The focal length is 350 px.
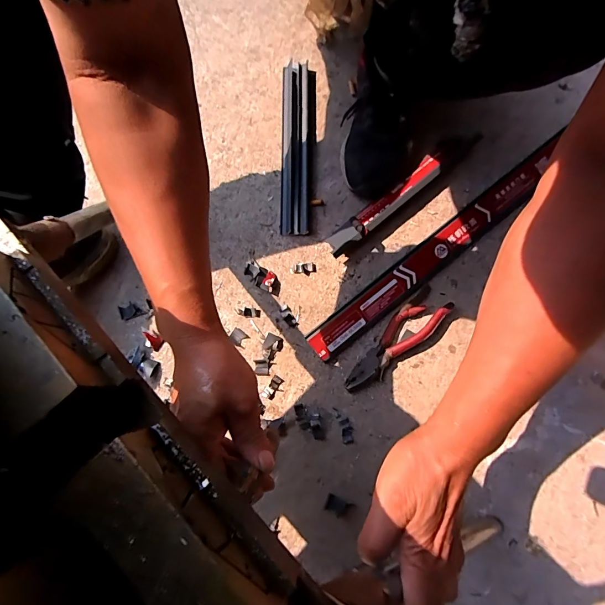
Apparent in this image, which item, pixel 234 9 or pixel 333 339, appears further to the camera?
pixel 234 9

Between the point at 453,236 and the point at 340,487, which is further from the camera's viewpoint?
the point at 453,236

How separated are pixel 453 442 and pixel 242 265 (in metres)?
0.404

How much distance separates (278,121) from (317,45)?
0.568 feet

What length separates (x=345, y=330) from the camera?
1.748 feet

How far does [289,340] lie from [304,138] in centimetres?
34.5

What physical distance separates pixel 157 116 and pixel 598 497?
0.697 m

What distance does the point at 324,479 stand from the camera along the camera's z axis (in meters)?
0.505

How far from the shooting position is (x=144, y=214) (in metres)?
0.279

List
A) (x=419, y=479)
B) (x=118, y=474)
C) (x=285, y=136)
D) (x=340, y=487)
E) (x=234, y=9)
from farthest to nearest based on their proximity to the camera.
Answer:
1. (x=234, y=9)
2. (x=285, y=136)
3. (x=340, y=487)
4. (x=419, y=479)
5. (x=118, y=474)

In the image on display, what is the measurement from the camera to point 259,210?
596mm

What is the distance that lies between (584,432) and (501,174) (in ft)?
1.382

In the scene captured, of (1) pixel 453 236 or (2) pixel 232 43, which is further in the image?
(2) pixel 232 43

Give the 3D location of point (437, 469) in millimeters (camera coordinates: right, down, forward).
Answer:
(105, 130, 275)

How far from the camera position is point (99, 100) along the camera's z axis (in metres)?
0.254

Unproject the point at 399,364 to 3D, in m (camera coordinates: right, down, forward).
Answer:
(0.148, 0.095, 0.540)

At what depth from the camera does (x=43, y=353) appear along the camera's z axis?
16.8 centimetres

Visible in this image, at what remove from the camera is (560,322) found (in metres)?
0.247

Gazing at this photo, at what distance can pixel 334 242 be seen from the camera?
0.572 meters

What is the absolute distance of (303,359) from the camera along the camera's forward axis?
54.6 centimetres

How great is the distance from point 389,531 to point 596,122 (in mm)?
317

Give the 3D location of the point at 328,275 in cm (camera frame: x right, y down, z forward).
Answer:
(4.2, -4.3, 57.2)

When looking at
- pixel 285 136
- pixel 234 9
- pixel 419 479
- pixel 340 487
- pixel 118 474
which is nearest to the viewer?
pixel 118 474
